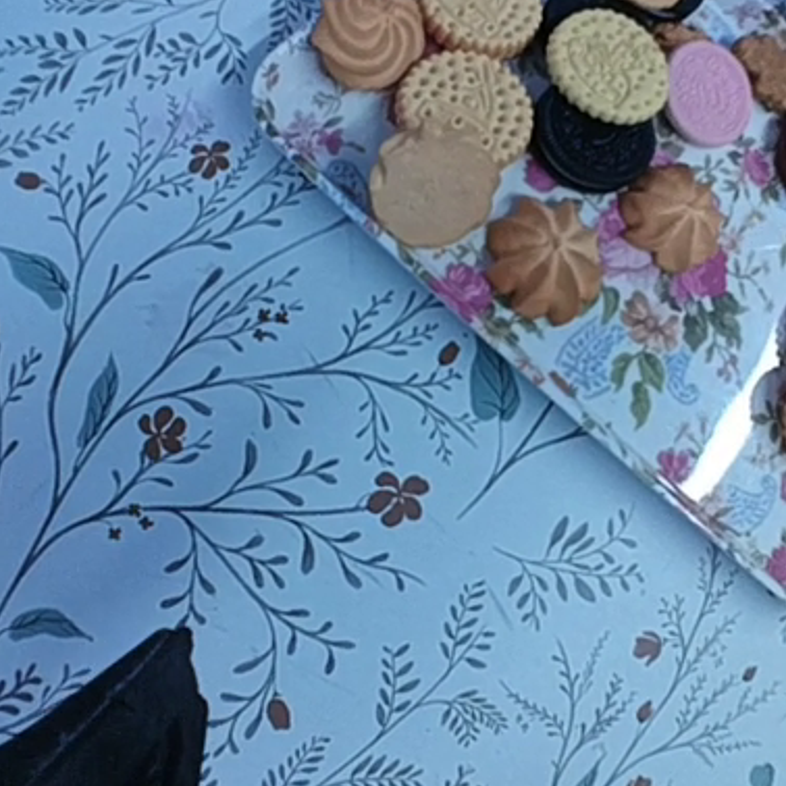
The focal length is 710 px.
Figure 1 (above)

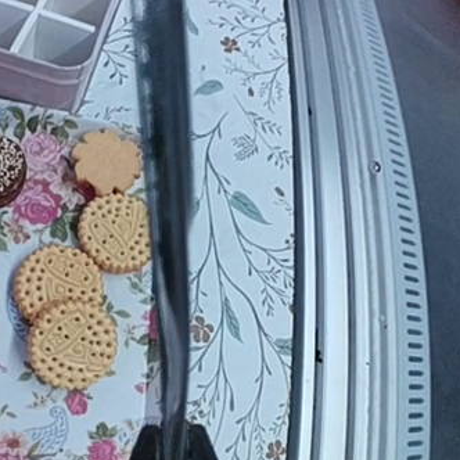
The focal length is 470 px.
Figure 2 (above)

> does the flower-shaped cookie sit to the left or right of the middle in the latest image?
left
